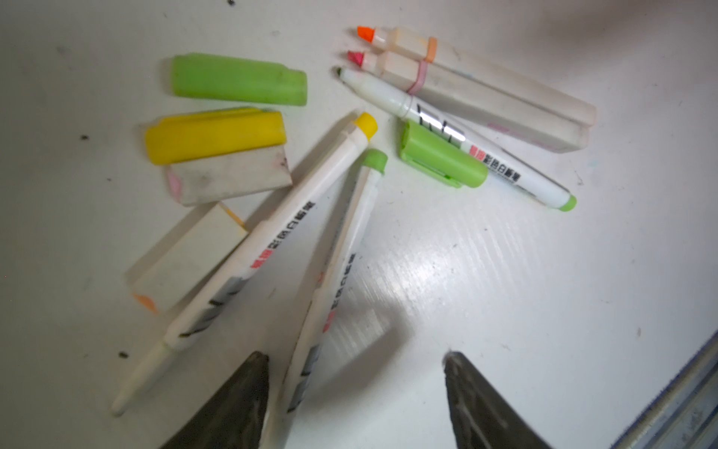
Give me the range from the camera to the yellow cap at pixel (365, 122).
1) 2.1 in
2) 3.8 in
2
Before grasping the green cap at pixel (427, 152), what lateral and vertical alignment move is needed?
1) left 1.2 in, down 2.6 in
2) right 1.2 in, up 2.6 in
3) left 1.2 in, up 2.6 in
4) right 1.2 in, down 2.6 in
2
Project the fingertip-to-green cap at pixel (427, 152) vector onto the approach axis: how long is it?
1) 5.5 in
2) 3.0 in
3) 1.7 in
4) 9.9 in
3
What move in the plane perpendicular to the gripper's axis makes the tool tip face the yellow cap at pixel (365, 122) head-on?
1) right 0.2 in, down 3.0 in
2) right 0.2 in, up 3.0 in
2
Give the depth of the long white pen at pixel (270, 232) relative to the camera.
1) 1.9 in
2) 3.5 in
2
Which side of the fingers is the long white pen at pixel (270, 232) on, and how far over?
1) left 1.2 in
2) right 1.2 in
1
